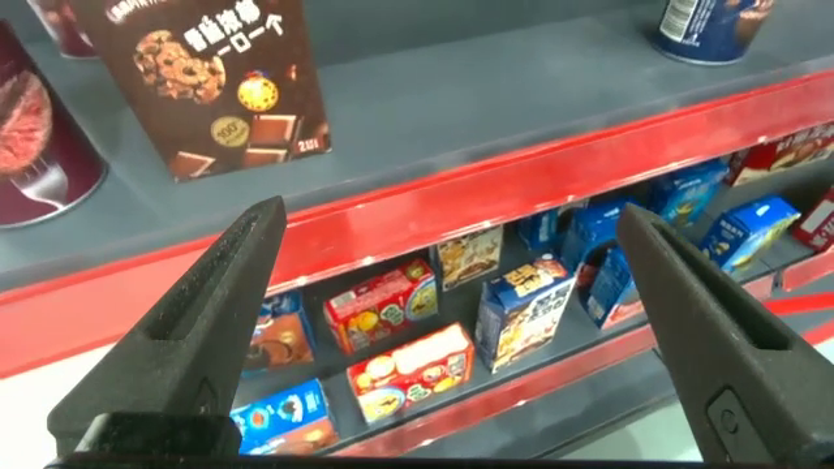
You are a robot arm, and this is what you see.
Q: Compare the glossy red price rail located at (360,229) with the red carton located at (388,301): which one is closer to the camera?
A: the glossy red price rail
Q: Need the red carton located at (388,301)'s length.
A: ~6.2 in
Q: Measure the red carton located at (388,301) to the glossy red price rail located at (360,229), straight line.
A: ~13.9 in
